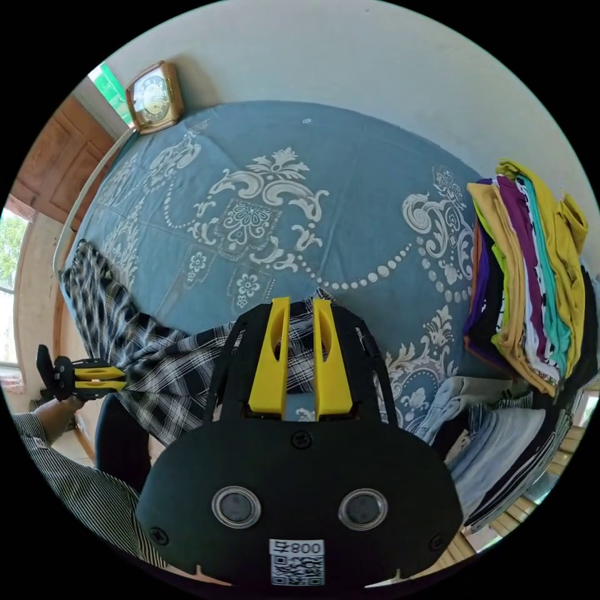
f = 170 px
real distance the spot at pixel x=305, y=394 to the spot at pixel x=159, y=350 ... 25.1 cm
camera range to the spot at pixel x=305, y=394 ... 23.0 cm
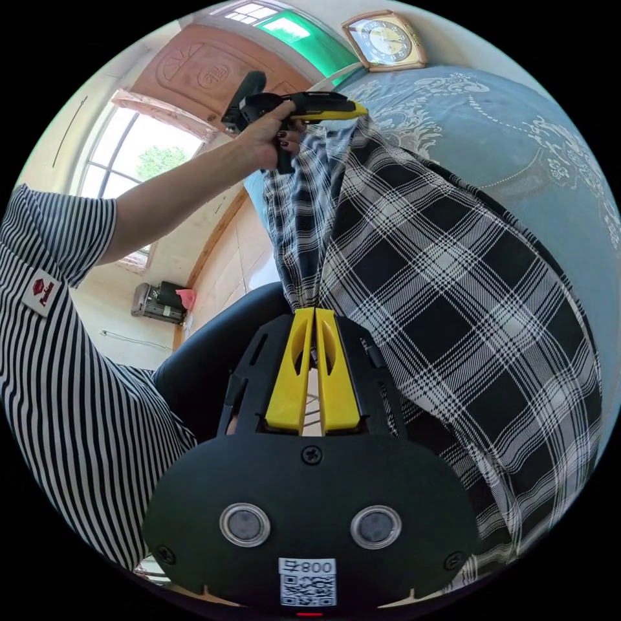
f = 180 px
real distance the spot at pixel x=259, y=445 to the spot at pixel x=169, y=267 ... 324.1 cm
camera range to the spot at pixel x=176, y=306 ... 234.3 cm
